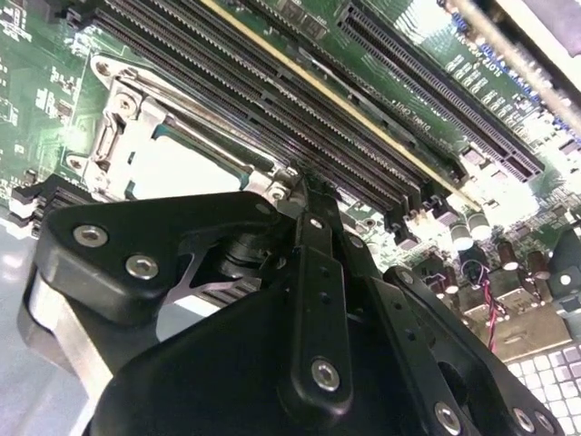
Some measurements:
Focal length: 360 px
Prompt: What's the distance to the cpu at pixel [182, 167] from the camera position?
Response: Maybe 150mm.

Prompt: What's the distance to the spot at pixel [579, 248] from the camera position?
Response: Maybe 150mm.

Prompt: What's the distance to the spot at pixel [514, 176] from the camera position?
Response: Maybe 139mm.

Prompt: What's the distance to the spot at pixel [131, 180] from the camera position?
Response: Maybe 161mm.

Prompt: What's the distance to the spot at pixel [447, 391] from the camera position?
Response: Maybe 70mm.

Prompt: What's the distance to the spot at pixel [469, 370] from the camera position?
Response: Maybe 91mm.

